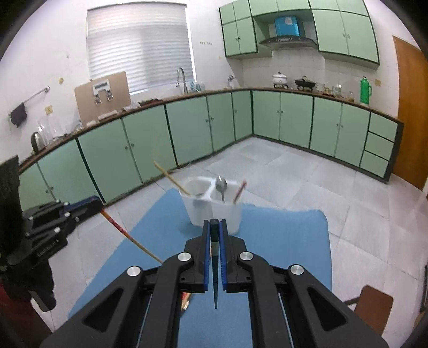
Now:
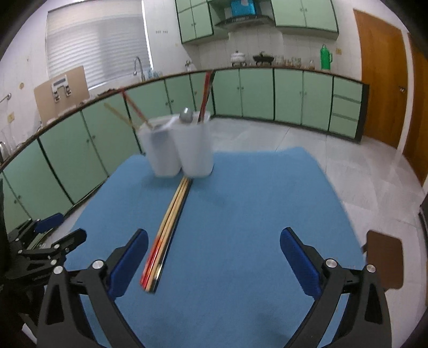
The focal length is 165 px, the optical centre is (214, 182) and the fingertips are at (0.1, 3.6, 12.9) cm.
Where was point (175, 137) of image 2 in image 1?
[212, 206]
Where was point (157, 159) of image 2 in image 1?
[194, 214]
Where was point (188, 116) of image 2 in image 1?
[222, 184]
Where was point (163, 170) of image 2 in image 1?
[198, 222]
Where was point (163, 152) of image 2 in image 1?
[200, 211]
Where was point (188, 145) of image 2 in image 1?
[222, 213]
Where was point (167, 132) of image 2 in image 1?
[206, 202]
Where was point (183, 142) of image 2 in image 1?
[219, 210]
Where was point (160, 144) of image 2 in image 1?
[199, 207]
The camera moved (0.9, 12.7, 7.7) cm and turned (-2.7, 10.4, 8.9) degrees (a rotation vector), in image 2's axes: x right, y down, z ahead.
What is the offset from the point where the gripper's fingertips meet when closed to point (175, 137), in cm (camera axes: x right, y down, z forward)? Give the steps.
Match in image 1: (212, 206)
Lens distortion: small
Corrected for the turn = (212, 206) rotated by (2.7, -10.4, -8.9) degrees = (185, 201)
Disparity in y = 201 - 137 = 64 px
Pixels from centre = 201 - 182 = 19 px
Depth = (focal length * move down - pixels from centre * move ahead) / disparity = (165 * 12.7 - 19 * 7.7) / 64 = (2095.5 - 146.3) / 64 = 1949.2 / 64 = 30.5 cm
Right of the camera: about -7.6 cm
Down from the camera: about -8.5 cm
Offset = (right, down, depth) - fingertips = (-7.6, -8.5, 30.5) - (0.1, 3.6, 12.9) = (-7.7, -12.1, 17.6) cm
Between the fingers? no
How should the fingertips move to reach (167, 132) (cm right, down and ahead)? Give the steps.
Match in image 1: (206, 202)
Lens distortion: small
Corrected for the turn = (206, 202) rotated by (2.7, -10.4, -8.9) degrees = (178, 198)
Disparity in y = 198 - 132 = 66 px
Pixels from centre = 198 - 182 = 16 px
Depth = (focal length * move down - pixels from centre * move ahead) / disparity = (165 * 12.7 - 16 * 7.7) / 66 = (2095.5 - 123.2) / 66 = 1972.3 / 66 = 29.9 cm
Right of the camera: about -9.1 cm
Down from the camera: about -9.6 cm
Offset = (right, down, depth) - fingertips = (-9.1, -9.6, 29.9) - (0.1, 3.6, 12.9) = (-9.2, -13.2, 17.0) cm
Between the fingers? no
